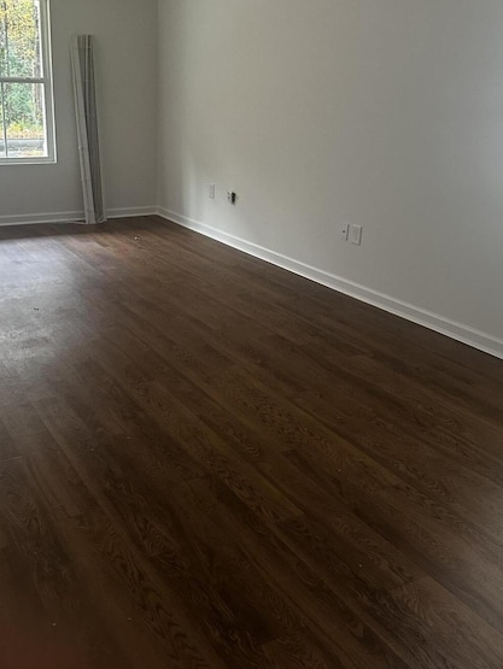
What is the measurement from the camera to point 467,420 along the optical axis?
10.7ft

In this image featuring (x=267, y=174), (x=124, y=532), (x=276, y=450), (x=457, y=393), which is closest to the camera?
(x=124, y=532)

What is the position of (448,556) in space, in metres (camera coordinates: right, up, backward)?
(0.62, -0.70, -2.32)

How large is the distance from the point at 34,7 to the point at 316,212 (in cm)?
361

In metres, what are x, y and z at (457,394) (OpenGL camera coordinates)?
(1.00, -0.29, -3.51)

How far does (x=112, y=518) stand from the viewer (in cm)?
240

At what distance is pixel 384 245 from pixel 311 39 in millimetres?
1620

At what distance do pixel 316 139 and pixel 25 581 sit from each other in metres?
3.85

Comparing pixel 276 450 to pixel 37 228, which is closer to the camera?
pixel 276 450

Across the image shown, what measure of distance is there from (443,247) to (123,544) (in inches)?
109

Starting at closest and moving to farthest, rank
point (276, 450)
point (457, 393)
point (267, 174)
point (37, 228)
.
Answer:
point (276, 450), point (457, 393), point (267, 174), point (37, 228)

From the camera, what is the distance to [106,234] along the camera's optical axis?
259 inches

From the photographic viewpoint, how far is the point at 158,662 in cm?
185

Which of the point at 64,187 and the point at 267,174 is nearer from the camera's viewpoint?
the point at 267,174

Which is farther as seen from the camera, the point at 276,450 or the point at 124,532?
the point at 276,450

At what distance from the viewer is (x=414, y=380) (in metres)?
3.65

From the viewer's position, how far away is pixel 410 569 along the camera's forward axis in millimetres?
2252

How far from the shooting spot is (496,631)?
6.66ft

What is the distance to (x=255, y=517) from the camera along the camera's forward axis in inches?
96.9

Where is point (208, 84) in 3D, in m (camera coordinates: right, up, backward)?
(-0.40, 2.31, -6.30)

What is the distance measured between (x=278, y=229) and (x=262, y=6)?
1770 mm

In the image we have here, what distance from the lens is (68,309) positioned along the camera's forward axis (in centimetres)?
442

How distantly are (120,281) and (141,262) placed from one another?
0.61 meters
